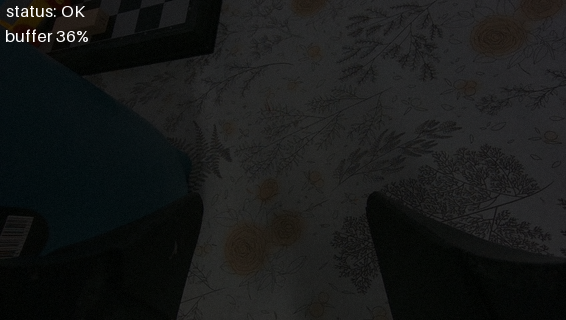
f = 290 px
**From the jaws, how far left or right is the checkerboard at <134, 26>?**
left: 178 mm

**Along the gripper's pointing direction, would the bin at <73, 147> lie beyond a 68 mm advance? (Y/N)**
N

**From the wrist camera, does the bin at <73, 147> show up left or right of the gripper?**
left

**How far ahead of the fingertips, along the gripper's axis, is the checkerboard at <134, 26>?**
about 256 mm

